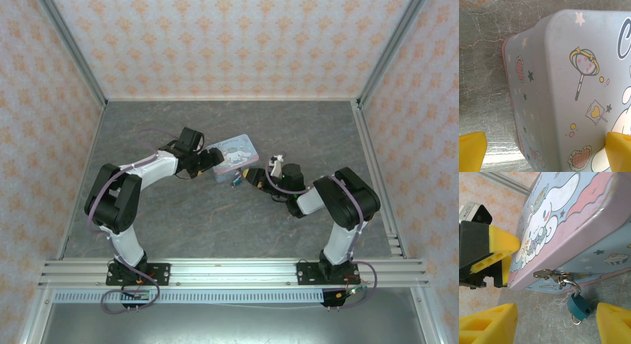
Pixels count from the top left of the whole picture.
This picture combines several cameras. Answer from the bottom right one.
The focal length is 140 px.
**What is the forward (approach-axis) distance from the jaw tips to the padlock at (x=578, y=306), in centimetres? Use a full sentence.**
Along where the gripper points, the separation between its tips and the padlock at (x=578, y=306) is 3.1 centimetres.

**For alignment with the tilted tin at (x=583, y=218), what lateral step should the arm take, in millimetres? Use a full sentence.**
Measured sideways from the fingers, the position of the tilted tin at (x=583, y=218) is 13 millimetres right.

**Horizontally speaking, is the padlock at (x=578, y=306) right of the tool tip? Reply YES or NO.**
YES

